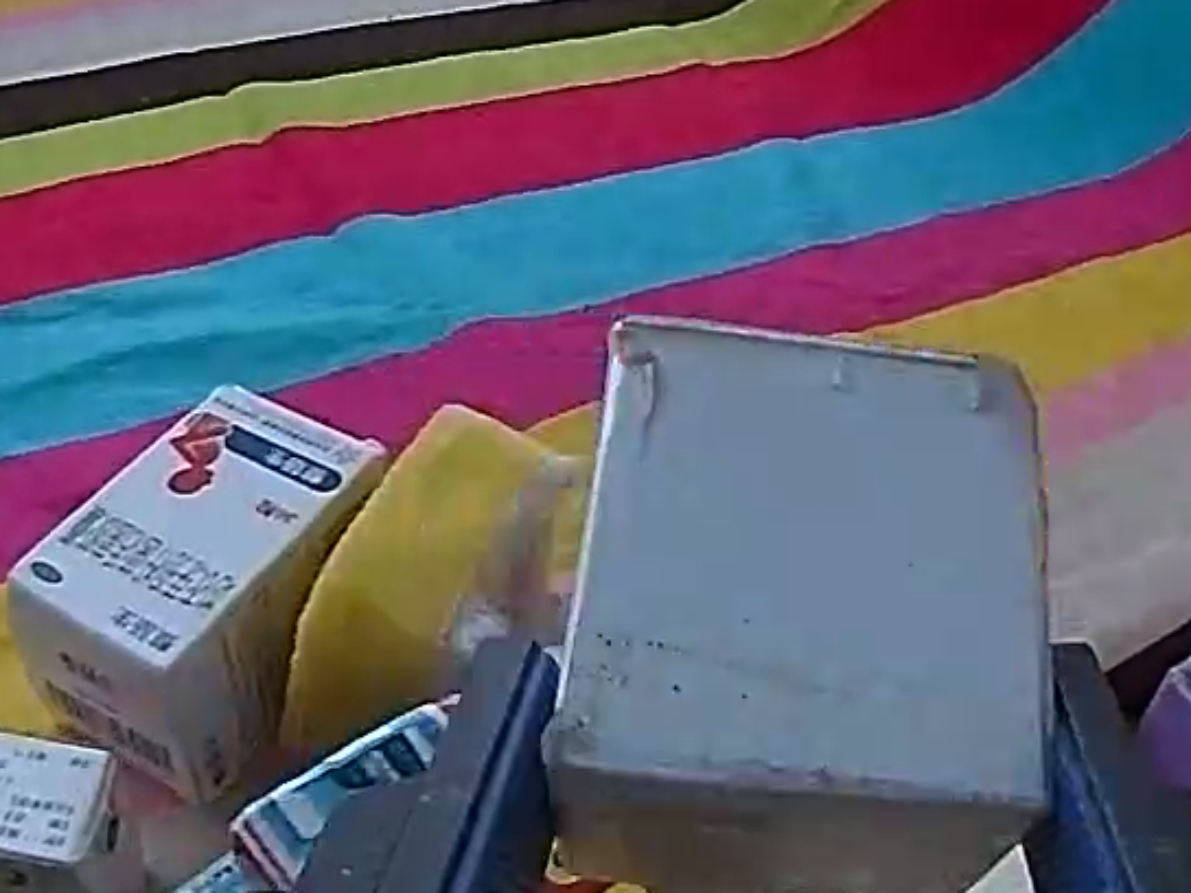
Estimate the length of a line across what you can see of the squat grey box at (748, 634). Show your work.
Actual size ≈ 3.9 cm
Edges: (567, 613), (1054, 672)
Apparent size = √((1054 - 567)² + (672 - 613)²) = 491 px
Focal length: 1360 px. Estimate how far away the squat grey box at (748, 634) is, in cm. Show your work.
Depth = focal length × actual size / apparent size = 1360 × 3.9 / 491 = 10.8 cm
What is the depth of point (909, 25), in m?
0.550
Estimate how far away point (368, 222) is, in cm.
38.5
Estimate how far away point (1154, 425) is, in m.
0.362
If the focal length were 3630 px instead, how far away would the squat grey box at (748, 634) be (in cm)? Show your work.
Depth = focal length × actual size / apparent size = 3630 × 3.9 / 491 = 28.8 cm
